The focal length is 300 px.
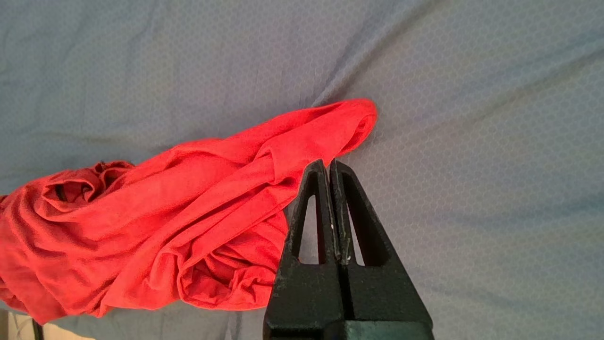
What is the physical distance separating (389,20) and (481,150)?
147 mm

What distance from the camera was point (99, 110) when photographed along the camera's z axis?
379 mm

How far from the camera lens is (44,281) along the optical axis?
0.35 meters

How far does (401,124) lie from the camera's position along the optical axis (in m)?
0.30

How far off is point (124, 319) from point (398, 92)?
0.43 metres

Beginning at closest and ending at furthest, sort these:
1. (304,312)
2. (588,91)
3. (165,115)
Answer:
1. (304,312)
2. (588,91)
3. (165,115)

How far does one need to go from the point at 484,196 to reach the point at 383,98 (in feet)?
0.42

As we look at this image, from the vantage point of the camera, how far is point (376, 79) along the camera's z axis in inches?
11.64

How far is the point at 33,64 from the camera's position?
15.86 inches

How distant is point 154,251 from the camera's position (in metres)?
0.33

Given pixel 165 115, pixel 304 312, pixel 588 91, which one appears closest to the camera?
pixel 304 312

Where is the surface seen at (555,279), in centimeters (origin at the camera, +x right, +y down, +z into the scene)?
(22.2, 9.5, 26.5)

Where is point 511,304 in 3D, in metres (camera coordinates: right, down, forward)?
(0.193, 0.123, 0.278)

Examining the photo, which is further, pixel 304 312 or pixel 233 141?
pixel 233 141

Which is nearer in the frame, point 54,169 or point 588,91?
point 588,91

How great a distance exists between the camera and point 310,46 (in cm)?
30.3

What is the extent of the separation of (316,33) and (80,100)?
312 millimetres

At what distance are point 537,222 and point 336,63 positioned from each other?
0.759ft

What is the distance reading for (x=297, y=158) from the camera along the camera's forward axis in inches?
11.30

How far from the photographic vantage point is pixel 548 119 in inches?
10.20

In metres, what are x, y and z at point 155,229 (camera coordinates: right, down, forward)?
(-0.170, 0.067, 0.349)

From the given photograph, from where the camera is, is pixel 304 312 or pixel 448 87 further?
pixel 448 87

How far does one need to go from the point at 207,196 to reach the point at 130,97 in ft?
0.55
